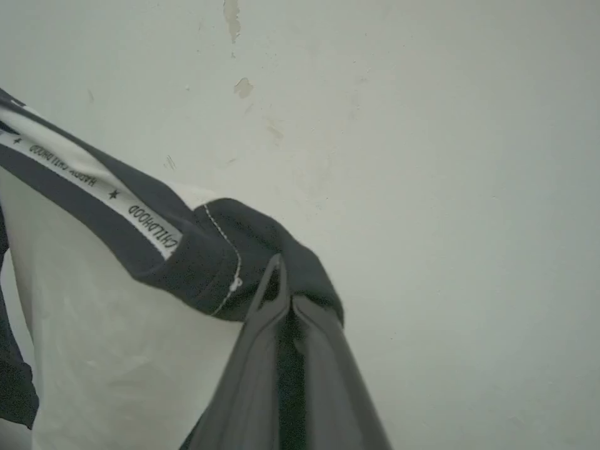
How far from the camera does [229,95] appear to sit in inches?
12.80

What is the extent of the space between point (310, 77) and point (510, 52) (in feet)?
0.583

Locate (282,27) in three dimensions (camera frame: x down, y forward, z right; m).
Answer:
(-0.192, 0.295, -0.017)

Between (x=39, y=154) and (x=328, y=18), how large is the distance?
0.261m

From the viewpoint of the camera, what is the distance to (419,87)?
0.289 metres

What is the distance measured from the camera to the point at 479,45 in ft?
0.886

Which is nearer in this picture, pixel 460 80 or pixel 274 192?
pixel 460 80

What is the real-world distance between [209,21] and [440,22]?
0.231 m

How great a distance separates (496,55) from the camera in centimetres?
26.9

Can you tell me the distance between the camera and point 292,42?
0.293 meters

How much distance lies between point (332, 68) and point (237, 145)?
0.412 ft

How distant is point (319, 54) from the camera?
0.288m

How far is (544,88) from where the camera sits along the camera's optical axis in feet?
0.873

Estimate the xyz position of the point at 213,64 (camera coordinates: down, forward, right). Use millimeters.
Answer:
(-172, 325, -93)

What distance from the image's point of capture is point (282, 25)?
0.295 m

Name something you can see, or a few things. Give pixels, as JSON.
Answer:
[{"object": "garment", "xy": [101, 324]}]

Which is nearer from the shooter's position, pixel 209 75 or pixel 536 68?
pixel 536 68
